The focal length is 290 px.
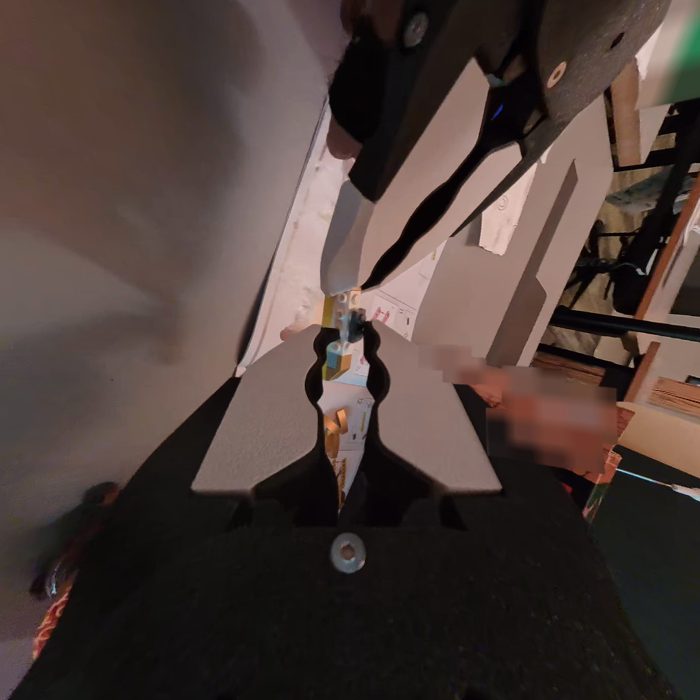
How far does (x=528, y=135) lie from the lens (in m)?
0.109

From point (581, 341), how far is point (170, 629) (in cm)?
415.2

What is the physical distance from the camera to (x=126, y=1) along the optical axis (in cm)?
13.3

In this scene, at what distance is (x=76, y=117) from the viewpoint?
0.135 meters

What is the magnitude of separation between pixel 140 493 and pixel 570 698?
77 millimetres

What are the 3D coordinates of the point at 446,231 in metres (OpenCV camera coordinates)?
(0.044, -0.054, 0.134)

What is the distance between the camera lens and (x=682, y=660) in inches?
9.65

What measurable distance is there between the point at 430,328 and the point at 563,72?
0.893 ft

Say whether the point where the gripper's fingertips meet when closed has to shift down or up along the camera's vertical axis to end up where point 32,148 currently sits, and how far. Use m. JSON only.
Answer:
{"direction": "up", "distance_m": 0.079}

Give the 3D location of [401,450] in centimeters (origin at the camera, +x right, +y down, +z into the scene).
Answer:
(1.2, 2.4, 7.1)

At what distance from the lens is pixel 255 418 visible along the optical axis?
0.079 meters

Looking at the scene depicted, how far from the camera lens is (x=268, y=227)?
20.1 centimetres

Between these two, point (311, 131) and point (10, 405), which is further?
point (311, 131)

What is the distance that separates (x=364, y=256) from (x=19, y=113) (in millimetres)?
160

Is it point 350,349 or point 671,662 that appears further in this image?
point 671,662

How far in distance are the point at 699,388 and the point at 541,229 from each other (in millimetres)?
2365

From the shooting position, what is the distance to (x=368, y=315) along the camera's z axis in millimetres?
278

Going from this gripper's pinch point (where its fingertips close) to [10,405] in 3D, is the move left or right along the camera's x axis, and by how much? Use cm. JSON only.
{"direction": "left", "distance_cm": 17.1}

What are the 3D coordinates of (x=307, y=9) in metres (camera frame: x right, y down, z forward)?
(-0.026, -0.205, 0.177)

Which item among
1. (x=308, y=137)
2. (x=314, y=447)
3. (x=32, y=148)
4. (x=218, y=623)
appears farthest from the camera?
(x=308, y=137)

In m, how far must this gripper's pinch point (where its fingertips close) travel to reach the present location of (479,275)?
0.306

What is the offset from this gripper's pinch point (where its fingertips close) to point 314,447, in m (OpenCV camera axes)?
(-0.007, 0.034, -0.072)

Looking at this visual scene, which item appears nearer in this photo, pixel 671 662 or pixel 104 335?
pixel 104 335

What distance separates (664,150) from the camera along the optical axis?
162.8 centimetres

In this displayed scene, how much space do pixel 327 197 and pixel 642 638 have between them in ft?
1.512

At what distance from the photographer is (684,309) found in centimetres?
197.8

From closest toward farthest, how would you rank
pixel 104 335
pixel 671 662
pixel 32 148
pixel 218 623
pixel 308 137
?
pixel 218 623 → pixel 32 148 → pixel 104 335 → pixel 308 137 → pixel 671 662
